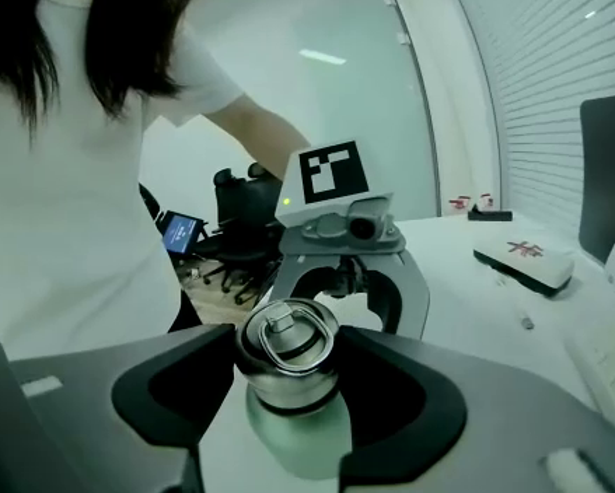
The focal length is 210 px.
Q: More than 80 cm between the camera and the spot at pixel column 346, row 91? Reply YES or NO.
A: YES
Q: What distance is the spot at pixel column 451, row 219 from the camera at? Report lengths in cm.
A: Its depth is about 52.0 cm.
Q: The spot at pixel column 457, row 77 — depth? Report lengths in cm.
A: Around 106.3 cm.
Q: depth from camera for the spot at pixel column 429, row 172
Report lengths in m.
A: Its depth is about 1.342 m.
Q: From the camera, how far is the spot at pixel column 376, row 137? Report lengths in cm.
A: It's about 137.8 cm away.
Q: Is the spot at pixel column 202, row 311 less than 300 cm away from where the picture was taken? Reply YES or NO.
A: YES
